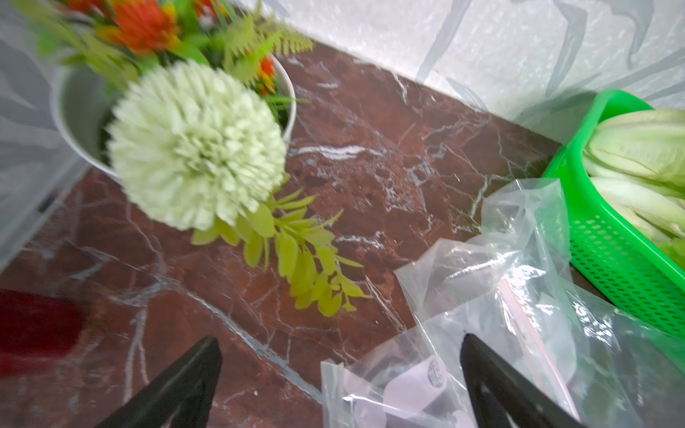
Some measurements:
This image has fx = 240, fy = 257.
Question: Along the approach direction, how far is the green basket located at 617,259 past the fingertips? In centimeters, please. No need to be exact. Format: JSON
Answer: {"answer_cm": 15}

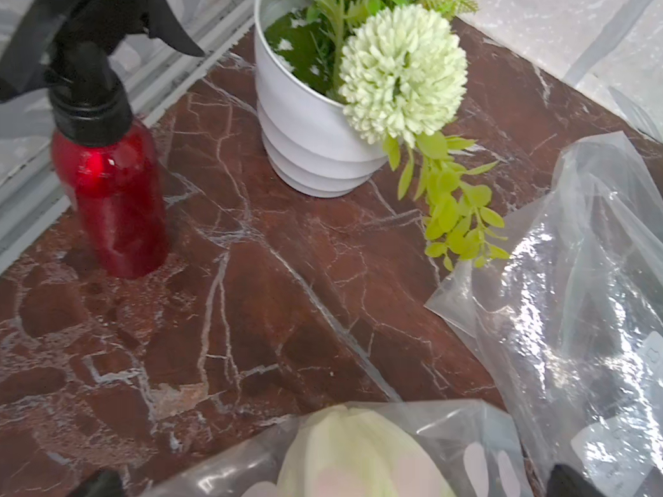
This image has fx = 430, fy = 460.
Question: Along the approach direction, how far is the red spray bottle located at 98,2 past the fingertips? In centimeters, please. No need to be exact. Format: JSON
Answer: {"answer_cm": 11}

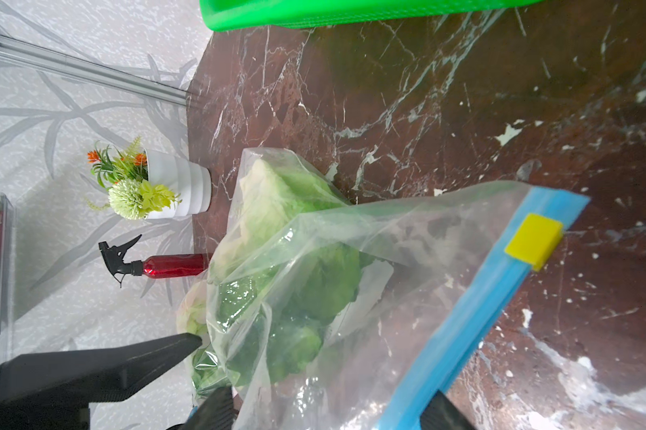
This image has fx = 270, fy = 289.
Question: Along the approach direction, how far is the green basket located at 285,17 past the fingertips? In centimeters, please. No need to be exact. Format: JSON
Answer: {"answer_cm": 15}

